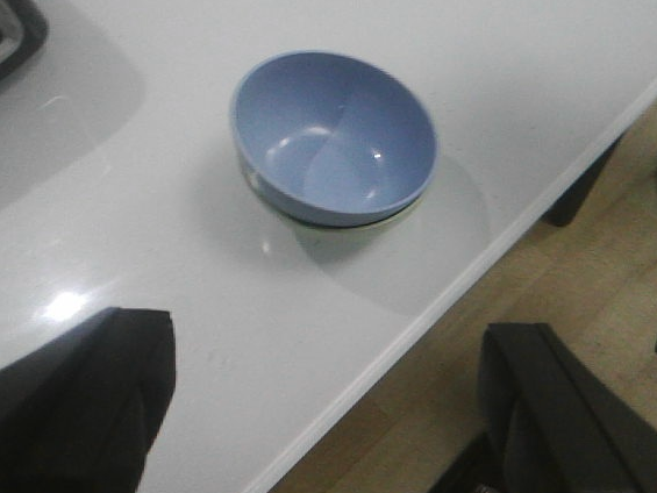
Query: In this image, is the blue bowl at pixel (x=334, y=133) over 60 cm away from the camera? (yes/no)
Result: No.
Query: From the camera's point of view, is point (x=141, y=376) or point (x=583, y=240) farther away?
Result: point (x=583, y=240)
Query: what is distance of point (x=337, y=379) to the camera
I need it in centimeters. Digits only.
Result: 36.1
